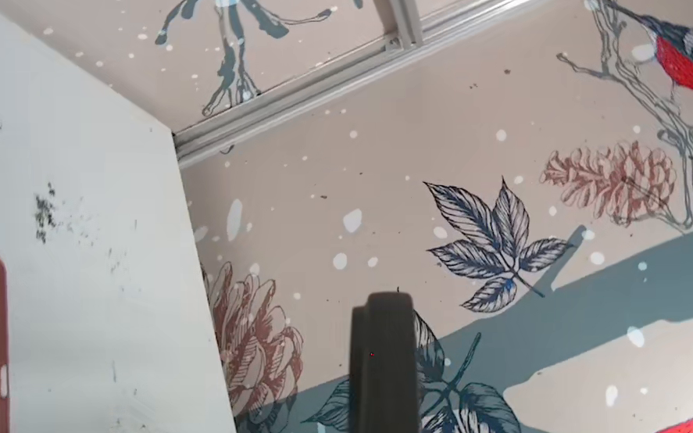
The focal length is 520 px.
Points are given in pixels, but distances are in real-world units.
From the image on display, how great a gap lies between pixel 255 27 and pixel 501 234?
438 mm

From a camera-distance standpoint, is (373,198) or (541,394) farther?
(373,198)

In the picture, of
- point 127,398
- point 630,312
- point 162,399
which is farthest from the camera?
point 630,312

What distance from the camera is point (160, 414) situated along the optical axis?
59.3 centimetres

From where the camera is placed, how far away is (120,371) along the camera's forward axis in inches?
22.00

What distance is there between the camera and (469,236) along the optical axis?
0.745 metres

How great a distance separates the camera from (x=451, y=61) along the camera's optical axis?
0.824 metres

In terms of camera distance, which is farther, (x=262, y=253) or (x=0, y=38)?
(x=262, y=253)

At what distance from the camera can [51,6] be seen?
2.063ft

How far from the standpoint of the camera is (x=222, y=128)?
2.963 ft

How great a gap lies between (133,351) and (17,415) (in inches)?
6.39

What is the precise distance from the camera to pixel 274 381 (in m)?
0.794

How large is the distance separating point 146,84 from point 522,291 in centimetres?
59.9

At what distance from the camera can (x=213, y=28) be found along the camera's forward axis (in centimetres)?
73.2

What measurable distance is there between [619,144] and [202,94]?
62.0 cm

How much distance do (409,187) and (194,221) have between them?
368 mm

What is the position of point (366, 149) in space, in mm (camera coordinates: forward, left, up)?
(831, -33, 97)

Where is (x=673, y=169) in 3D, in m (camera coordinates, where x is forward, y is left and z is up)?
(0.680, -0.438, 0.058)

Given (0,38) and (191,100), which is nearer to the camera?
(0,38)

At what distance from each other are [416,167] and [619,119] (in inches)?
11.48

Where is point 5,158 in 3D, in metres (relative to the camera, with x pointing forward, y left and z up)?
(0.519, 0.318, 0.051)

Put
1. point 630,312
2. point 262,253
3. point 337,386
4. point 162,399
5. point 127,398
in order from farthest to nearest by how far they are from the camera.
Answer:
1. point 262,253
2. point 337,386
3. point 630,312
4. point 162,399
5. point 127,398

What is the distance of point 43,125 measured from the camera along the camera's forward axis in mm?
587
